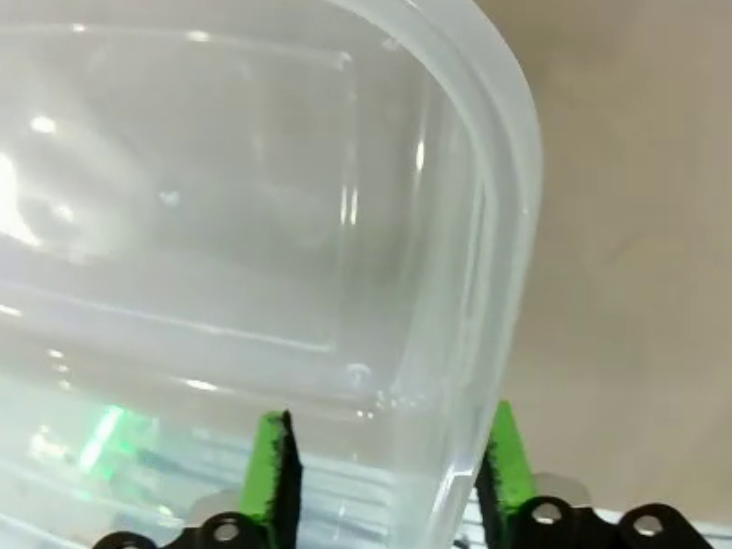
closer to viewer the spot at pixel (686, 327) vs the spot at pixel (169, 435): the spot at pixel (686, 327)
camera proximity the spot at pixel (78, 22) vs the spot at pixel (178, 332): the spot at pixel (78, 22)
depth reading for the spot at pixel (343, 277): 0.201 meters
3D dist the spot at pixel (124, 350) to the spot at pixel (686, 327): 0.196 meters
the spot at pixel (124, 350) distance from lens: 0.227 meters
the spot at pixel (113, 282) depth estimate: 0.213 meters
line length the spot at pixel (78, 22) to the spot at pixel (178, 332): 0.109 meters
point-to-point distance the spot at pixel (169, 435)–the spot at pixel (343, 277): 0.092 meters
